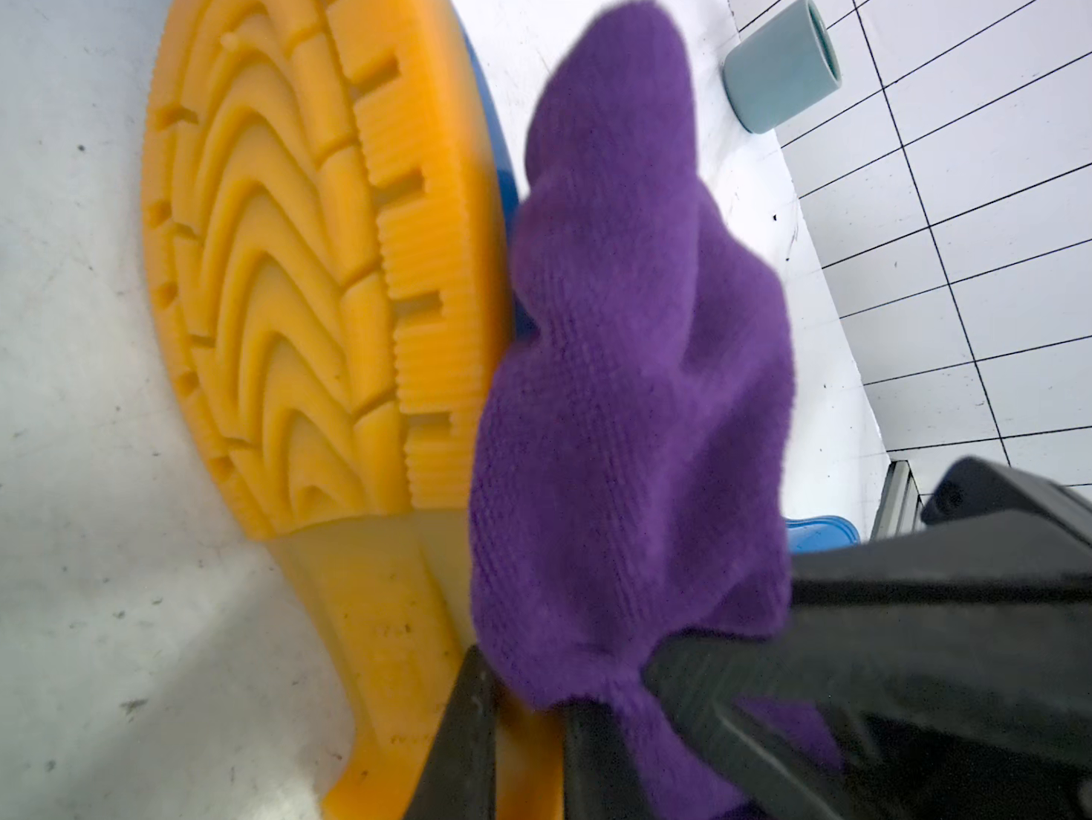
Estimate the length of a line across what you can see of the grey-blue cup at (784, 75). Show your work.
Actual size ≈ 7.5 cm
Endpoints: (756, 29), (805, 109)
Size in the image = sqrt((805 - 756)^2 + (109 - 29)^2) = 94 px
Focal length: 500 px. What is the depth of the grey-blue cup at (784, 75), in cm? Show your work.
Distance from the camera = focal length * actual size / size in the image = 500 * 7.5 / 94 = 39.9 cm
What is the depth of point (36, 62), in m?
0.103
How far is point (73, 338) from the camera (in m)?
0.099
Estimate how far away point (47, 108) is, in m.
0.103
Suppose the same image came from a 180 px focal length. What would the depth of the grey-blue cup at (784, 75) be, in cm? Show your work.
Distance from the camera = focal length * actual size / size in the image = 180 * 7.5 / 94 = 14.4 cm
